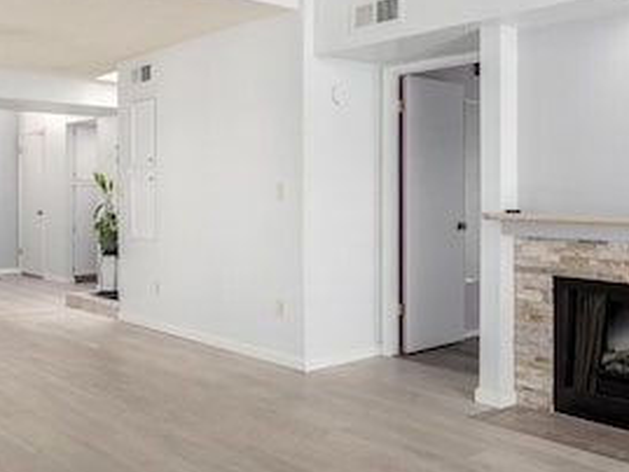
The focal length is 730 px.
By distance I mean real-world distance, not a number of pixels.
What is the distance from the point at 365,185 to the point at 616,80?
195 cm

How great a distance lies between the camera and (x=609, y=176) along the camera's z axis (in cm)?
418

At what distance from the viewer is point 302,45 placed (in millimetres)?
5040

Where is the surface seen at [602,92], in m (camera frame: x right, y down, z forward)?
(1.55, -0.80, 4.16)

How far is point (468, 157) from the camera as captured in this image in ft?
20.7

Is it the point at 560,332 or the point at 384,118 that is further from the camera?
the point at 384,118

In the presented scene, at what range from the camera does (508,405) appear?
14.6 ft

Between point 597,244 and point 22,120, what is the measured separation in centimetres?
887

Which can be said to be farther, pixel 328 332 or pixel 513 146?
pixel 328 332

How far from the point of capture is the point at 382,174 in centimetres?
560

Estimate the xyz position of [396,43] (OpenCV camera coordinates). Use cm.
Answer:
(52, -126, 474)

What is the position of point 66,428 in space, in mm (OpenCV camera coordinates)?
(-1291, 996, 3701)

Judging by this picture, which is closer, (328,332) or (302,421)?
(302,421)

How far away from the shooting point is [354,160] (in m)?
5.44

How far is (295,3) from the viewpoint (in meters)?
5.06

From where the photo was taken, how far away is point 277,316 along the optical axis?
532cm

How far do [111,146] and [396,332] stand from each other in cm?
501

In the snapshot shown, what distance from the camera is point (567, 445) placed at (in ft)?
12.6

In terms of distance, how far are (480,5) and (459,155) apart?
2032 mm

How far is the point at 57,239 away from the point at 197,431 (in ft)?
22.2

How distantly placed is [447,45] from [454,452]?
8.63 feet
